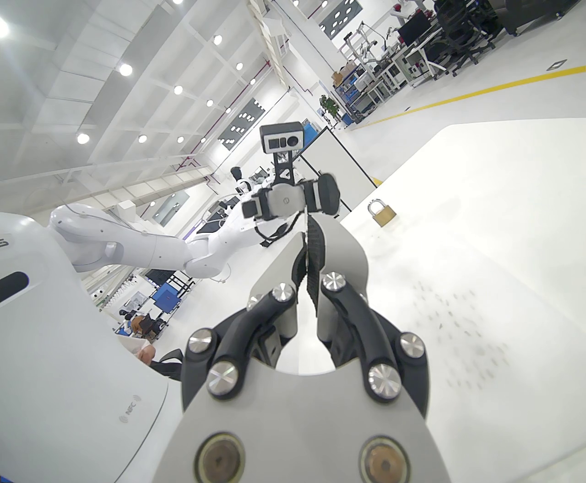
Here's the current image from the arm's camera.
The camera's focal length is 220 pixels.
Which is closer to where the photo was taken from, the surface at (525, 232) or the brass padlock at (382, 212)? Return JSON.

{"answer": "surface at (525, 232)"}

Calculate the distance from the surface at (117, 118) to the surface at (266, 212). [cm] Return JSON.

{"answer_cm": 510.9}

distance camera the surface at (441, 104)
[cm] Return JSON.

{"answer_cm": 297.9}

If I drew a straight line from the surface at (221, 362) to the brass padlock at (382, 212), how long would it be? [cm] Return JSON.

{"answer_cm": 48.5}

